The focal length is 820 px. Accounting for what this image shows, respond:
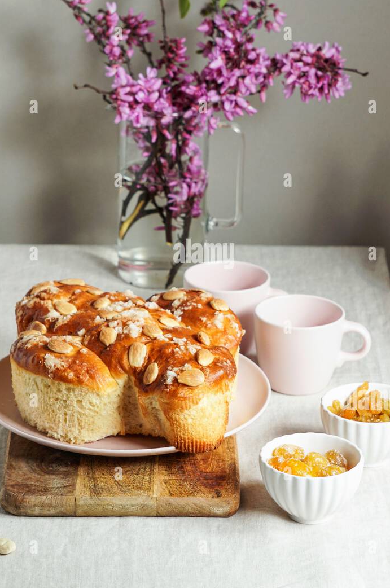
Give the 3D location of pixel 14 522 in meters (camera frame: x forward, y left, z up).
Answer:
(0.81, 0.18, -0.22)

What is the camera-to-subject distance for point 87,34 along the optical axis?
1346mm

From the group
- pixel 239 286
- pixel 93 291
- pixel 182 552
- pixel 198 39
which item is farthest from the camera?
pixel 198 39

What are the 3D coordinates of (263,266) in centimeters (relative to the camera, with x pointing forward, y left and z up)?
(151, -13, 5)

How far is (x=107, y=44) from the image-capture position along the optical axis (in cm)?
130

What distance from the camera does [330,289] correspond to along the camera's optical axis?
1420mm

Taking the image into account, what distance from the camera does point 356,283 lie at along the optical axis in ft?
4.71

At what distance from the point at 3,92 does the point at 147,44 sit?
0.30 m

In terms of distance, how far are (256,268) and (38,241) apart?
26.3 inches

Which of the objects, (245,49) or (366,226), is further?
(366,226)

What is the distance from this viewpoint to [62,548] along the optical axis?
774mm

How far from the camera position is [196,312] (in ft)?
3.23

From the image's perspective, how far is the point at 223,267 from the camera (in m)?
1.22

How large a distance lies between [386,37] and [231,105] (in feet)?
1.59

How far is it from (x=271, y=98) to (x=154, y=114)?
1.38 ft

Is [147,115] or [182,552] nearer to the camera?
[182,552]

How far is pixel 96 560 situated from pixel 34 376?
198 mm

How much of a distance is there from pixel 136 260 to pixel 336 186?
0.50 meters

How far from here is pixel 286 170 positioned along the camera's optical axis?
1672 mm

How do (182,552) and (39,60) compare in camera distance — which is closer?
(182,552)

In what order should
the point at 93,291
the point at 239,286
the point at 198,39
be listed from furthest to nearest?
the point at 198,39 > the point at 239,286 > the point at 93,291

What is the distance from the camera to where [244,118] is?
5.37 ft

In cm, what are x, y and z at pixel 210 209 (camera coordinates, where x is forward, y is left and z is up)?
(171, -3, 18)
